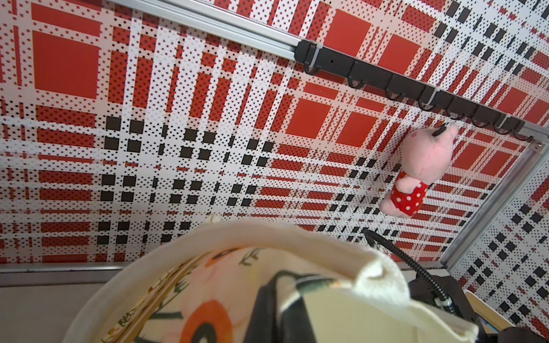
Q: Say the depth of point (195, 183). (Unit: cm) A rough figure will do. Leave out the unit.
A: 52
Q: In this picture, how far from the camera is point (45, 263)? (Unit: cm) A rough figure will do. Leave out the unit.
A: 51
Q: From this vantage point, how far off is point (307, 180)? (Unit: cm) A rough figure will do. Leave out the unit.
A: 60
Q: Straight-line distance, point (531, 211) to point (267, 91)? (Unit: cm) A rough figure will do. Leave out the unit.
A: 82
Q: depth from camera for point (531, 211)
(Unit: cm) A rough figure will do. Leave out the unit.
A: 77
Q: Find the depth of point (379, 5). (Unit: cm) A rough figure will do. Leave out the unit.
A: 41
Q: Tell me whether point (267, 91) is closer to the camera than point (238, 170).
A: yes
